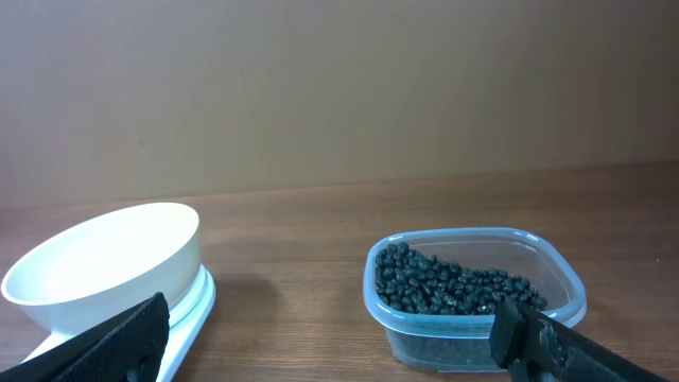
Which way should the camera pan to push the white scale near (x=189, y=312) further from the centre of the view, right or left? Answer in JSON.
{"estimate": "right"}

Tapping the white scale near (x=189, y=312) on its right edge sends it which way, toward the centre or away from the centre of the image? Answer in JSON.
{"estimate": "away from the centre"}

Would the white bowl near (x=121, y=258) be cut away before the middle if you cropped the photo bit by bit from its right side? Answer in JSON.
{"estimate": "no"}

